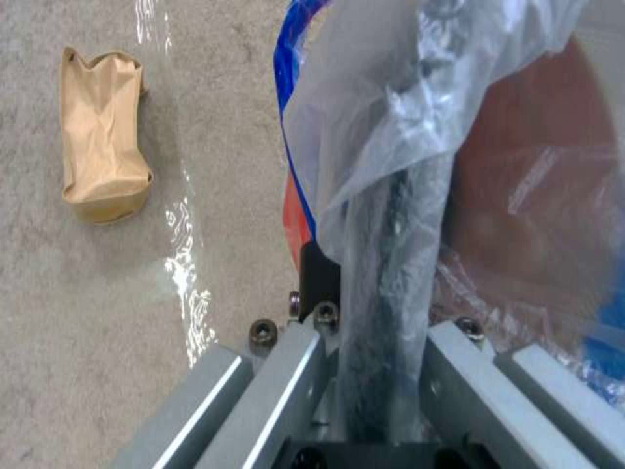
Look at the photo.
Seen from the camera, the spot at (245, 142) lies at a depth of 18 inches.
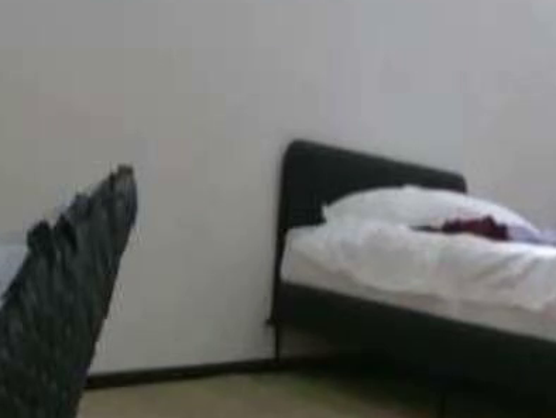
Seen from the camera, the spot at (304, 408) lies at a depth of 103 inches.
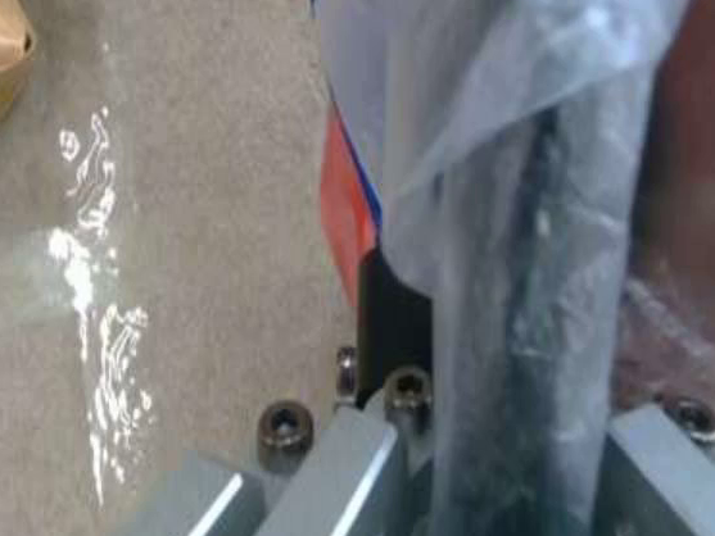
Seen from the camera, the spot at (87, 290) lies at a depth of 16 inches.
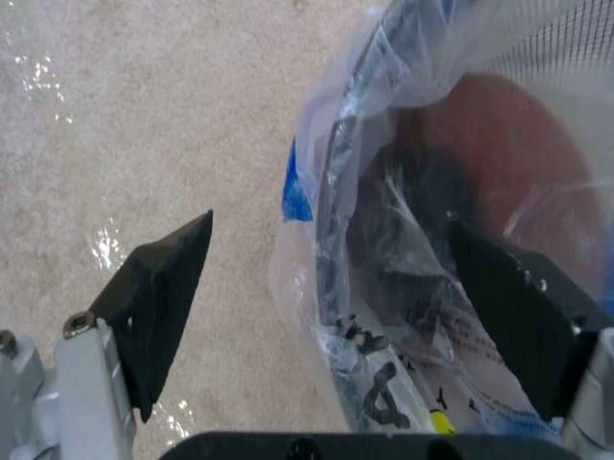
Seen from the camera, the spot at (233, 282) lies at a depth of 15 inches.
